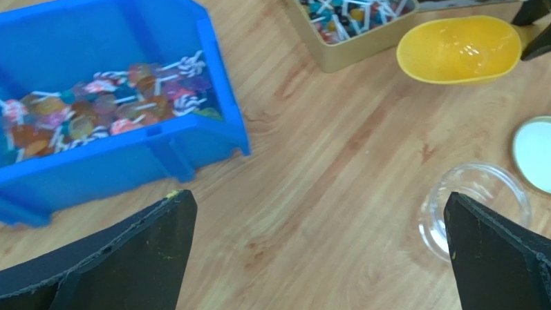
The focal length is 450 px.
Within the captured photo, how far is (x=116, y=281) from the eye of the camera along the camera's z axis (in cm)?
9.8

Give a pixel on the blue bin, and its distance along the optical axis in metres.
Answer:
[60,10], 0.395 metres

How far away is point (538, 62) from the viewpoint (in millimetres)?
478

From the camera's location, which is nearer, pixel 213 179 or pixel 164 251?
pixel 164 251

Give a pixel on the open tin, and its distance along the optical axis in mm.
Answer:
(361,41), 452 mm

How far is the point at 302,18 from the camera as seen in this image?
0.463m

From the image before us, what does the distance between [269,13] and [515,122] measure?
0.298 m

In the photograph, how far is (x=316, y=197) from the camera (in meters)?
0.435

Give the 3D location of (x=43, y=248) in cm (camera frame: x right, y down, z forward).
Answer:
(-21.1, 8.5, 43.2)

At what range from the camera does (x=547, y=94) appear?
1.515 ft

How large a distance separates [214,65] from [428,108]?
0.736 feet

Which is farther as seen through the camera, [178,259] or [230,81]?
[230,81]

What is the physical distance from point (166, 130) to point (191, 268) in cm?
14.1

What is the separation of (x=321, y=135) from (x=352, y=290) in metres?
0.155

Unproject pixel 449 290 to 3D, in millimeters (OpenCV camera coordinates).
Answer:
(158, 123, 395)

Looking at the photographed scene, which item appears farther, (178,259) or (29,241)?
(29,241)

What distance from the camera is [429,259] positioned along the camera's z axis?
0.406m

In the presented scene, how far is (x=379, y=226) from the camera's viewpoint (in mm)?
421

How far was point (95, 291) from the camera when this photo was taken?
8.9 centimetres
